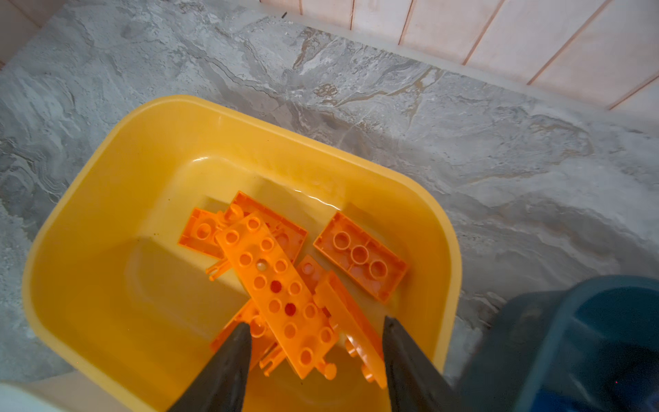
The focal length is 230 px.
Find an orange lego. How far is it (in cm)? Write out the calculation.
Location: (344, 242)
Edge pixels: (325, 228), (397, 285)
Size in pixels = √((397 − 325)² + (285 − 228)²) = 92 px
Actual size ≈ 6.3 cm
Distance = focal length × actual size ÷ size in pixels = 230 × 6.3 ÷ 92 = 15.8 cm
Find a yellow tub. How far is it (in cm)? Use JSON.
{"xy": [127, 308], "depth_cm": 17.6}
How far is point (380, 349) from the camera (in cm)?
14.2
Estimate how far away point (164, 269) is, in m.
0.195
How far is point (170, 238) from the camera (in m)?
0.203
